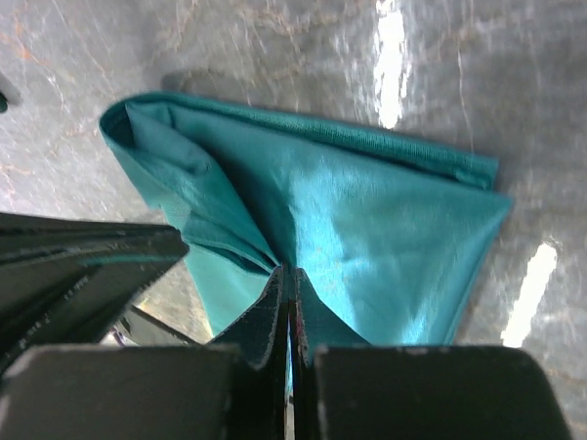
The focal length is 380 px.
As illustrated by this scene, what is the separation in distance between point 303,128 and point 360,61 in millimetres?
34

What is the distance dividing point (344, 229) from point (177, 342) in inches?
14.30

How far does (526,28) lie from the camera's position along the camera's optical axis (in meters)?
0.088

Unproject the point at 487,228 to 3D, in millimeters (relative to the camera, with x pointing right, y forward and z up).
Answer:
(59, 115, -3)

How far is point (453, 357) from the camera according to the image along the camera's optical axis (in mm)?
33

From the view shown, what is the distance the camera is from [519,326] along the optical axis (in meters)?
0.146

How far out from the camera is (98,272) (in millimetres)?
140

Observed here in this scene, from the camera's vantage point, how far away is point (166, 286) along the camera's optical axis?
34.5 centimetres

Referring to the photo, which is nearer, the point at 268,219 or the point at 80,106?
the point at 268,219

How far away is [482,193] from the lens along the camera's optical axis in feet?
0.366

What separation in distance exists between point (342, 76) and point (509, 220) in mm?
70

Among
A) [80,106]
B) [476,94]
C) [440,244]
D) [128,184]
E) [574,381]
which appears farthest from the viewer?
[128,184]

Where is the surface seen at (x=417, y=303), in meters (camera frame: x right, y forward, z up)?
(0.049, 0.150, -0.033)

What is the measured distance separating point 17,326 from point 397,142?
14.0 centimetres

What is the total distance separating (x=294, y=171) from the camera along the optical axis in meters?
0.153

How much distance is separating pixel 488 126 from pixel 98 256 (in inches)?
5.30

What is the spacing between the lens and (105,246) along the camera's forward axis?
0.138 m

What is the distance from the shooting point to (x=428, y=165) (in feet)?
0.402

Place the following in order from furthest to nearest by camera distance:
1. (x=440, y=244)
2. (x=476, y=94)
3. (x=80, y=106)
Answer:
(x=80, y=106), (x=440, y=244), (x=476, y=94)

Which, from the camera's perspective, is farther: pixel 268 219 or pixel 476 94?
pixel 268 219

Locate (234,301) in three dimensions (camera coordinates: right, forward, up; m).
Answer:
(-0.039, 0.255, -0.055)

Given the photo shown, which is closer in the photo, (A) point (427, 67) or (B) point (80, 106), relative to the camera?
(A) point (427, 67)

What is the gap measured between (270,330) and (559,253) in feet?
0.314
